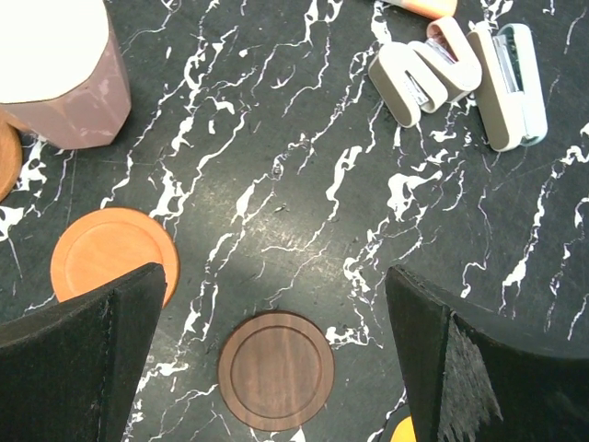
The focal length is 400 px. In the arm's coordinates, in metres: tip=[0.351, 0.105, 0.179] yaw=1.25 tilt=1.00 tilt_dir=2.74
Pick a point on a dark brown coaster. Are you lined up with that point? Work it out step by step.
Dark brown coaster: at (274, 372)
Where the gripper would land if it went straight down: (255, 273)
Error right in the image ≈ 0.015 m
Error up in the image ≈ -0.075 m
Image right, in the arm's axes = (cos(yaw), sin(yaw)) = (cos(1.25), sin(1.25)) = (0.315, 0.949)
Image up, in the arm's axes = (-sin(yaw), cos(yaw)) = (-0.949, 0.315)
Move = error right · image right + error up · image up = 0.015 · (0.315, 0.949) + (-0.075) · (-0.949, 0.315) = (0.076, -0.009) m
Goal = tip + move = (0.351, 0.105) + (0.076, -0.009) = (0.427, 0.096) m
Length of the move = √(0.076² + (-0.009)²) = 0.077 m
Lined up (within 0.02 m)? 0.077 ≥ 0.02, so no
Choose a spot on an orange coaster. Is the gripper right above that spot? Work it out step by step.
Orange coaster: at (115, 239)
Where the gripper would land if it went straight down: (255, 273)
Error right in the image ≈ -0.103 m
Error up in the image ≈ 0.025 m
Image right, in the arm's axes = (cos(yaw), sin(yaw)) = (cos(1.25), sin(1.25)) = (0.315, 0.949)
Image up, in the arm's axes = (-sin(yaw), cos(yaw)) = (-0.949, 0.315)
Move = error right · image right + error up · image up = -0.103 · (0.315, 0.949) + 0.025 · (-0.949, 0.315) = (-0.056, -0.090) m
Goal = tip + move = (0.351, 0.105) + (-0.056, -0.090) = (0.295, 0.015) m
Length of the move = √((-0.056)² + (-0.090)²) = 0.106 m
Lined up (within 0.02 m)? 0.106 ≥ 0.02, so no
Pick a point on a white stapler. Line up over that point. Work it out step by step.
White stapler: at (508, 94)
Where the gripper would land if it went straight down: (255, 273)
Error right in the image ≈ 0.206 m
Error up in the image ≈ 0.144 m
Image right, in the arm's axes = (cos(yaw), sin(yaw)) = (cos(1.25), sin(1.25)) = (0.315, 0.949)
Image up, in the arm's axes = (-sin(yaw), cos(yaw)) = (-0.949, 0.315)
Move = error right · image right + error up · image up = 0.206 · (0.315, 0.949) + 0.144 · (-0.949, 0.315) = (-0.072, 0.241) m
Goal = tip + move = (0.351, 0.105) + (-0.072, 0.241) = (0.279, 0.346) m
Length of the move = √((-0.072)² + 0.241²) = 0.252 m
Lined up already (within 0.02 m)? 0.252 ≥ 0.02, so no
